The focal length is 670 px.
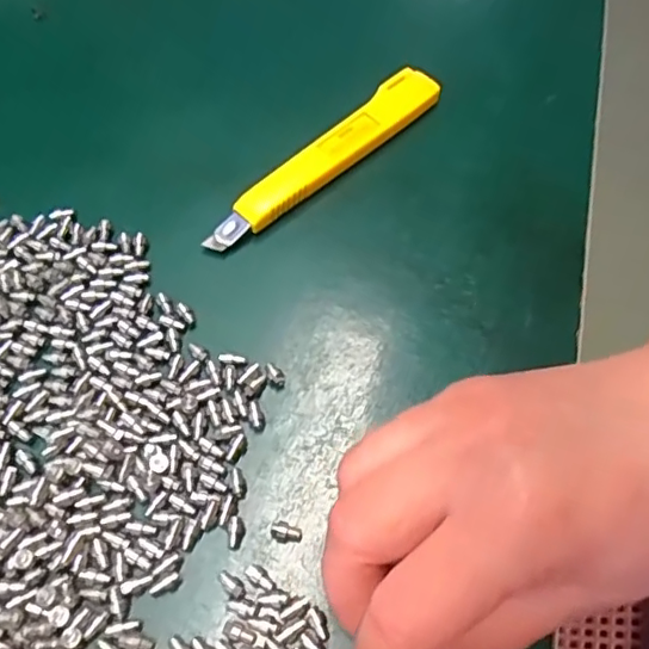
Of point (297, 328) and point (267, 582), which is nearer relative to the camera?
point (267, 582)

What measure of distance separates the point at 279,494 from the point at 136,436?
5.4 cm

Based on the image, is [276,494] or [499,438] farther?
[276,494]

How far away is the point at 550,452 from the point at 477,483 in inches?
0.80

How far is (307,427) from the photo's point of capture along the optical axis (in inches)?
9.50

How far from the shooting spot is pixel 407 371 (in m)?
0.251

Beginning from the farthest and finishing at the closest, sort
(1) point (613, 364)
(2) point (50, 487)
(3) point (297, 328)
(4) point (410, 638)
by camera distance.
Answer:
(3) point (297, 328) → (2) point (50, 487) → (1) point (613, 364) → (4) point (410, 638)

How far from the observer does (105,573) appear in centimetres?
21.4

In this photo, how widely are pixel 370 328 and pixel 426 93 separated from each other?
0.123 metres

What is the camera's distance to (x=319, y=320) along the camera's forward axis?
26.1cm

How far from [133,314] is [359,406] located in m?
0.094

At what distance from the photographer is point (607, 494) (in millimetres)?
162

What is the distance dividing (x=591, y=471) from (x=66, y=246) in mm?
214

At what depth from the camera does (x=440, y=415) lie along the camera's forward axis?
0.187 metres

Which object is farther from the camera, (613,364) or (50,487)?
(50,487)

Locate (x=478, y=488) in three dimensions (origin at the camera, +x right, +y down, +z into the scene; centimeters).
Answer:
(3.8, 4.0, 16.4)

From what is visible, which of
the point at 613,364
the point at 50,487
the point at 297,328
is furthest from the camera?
the point at 297,328

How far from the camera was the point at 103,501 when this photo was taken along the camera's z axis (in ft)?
0.740

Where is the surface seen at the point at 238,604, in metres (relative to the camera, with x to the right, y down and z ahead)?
(-0.027, 0.088, 0.210)

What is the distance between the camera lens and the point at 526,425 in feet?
0.568

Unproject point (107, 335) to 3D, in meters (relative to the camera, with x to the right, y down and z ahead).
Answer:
(-0.082, 0.004, 0.255)

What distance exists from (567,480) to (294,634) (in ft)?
0.323

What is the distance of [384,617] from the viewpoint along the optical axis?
16.9cm
